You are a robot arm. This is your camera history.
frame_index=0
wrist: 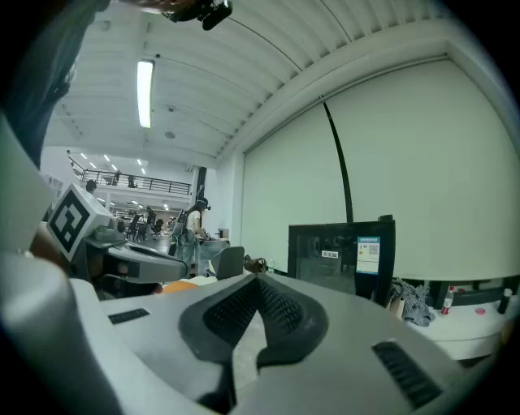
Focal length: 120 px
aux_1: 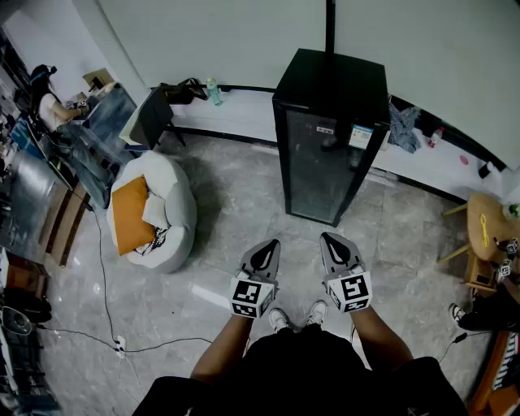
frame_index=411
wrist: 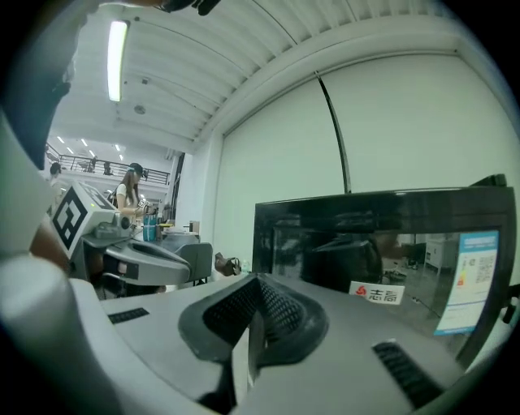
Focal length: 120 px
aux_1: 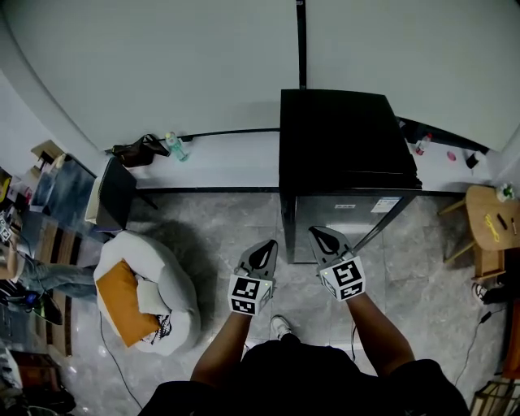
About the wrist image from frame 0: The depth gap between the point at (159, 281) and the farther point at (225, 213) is 2.3m.
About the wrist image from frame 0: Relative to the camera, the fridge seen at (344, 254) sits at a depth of 0.3m.
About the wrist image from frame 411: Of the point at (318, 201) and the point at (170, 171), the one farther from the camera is the point at (170, 171).
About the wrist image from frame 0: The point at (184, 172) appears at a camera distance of 6.6m.
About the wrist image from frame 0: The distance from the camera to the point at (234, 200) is 2.2m.
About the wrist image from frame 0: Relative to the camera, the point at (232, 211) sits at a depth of 2.2m.
